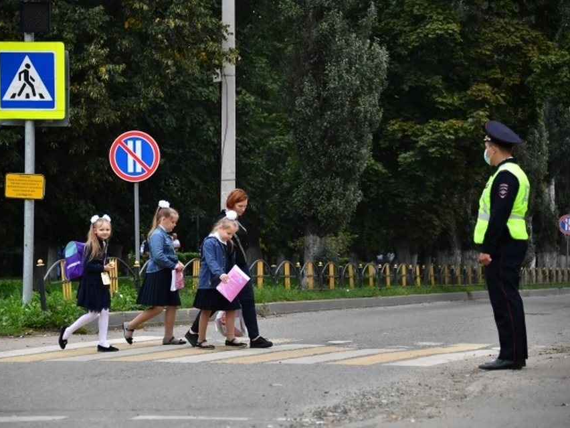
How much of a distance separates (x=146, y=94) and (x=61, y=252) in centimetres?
2316

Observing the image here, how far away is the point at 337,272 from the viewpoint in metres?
34.0

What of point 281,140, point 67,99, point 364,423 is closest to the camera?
point 364,423

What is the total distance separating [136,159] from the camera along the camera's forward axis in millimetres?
20900

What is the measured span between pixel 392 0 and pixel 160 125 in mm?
10023

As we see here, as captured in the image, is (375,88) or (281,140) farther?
(281,140)

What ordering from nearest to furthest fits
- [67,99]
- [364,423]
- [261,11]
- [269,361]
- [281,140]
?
[364,423]
[269,361]
[67,99]
[261,11]
[281,140]

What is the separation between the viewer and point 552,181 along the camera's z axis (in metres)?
65.8

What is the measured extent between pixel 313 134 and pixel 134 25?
5872 millimetres

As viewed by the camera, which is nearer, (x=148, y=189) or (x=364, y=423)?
(x=364, y=423)

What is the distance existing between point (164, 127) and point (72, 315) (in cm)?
1640

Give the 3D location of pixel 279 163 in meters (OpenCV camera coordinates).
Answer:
(-0.18, -1.79, 49.25)

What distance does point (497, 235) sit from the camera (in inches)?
456

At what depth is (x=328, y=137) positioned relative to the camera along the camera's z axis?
33606 millimetres

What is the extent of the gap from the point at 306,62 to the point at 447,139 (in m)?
6.43

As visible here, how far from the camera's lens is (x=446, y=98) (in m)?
39.4

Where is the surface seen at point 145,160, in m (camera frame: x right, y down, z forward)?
(-2.11, -0.81, 20.90)

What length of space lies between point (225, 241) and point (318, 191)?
18762 millimetres

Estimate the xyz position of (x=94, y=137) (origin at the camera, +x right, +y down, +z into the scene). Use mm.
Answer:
(-4228, -1694, 30709)

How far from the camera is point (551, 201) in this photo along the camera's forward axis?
2562 inches

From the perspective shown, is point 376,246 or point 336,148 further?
point 376,246

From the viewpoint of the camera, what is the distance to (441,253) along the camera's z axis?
4743cm

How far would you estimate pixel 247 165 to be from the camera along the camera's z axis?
3980 cm
